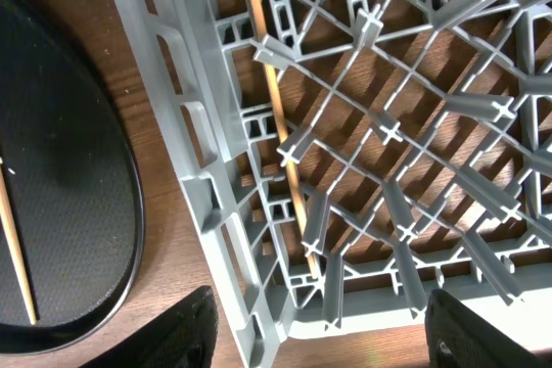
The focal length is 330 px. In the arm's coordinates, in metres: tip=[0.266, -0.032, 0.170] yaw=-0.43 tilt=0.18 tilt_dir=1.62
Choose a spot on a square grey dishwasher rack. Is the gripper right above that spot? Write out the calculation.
Square grey dishwasher rack: at (465, 101)
Going straight down, the gripper lands at: (335, 167)
Error right in the picture ≈ 0.076 m
Error up in the picture ≈ 0.053 m
Picture right, in the arm's axes = (cos(yaw), sin(yaw)) = (cos(-0.43), sin(-0.43)) = (0.909, -0.417)
Picture up, in the arm's axes = (-sin(yaw), cos(yaw)) = (0.417, 0.909)
Move = error right × picture right + error up × picture up = 0.076 × (0.909, -0.417) + 0.053 × (0.417, 0.909) = (0.091, 0.016) m
Goal = tip + move = (0.266, -0.032) + (0.091, 0.016) = (0.357, -0.016) m
Length of the move = √(0.091² + 0.016²) = 0.092 m
Lined up (within 0.02 m)? 0.092 ≥ 0.02, so no
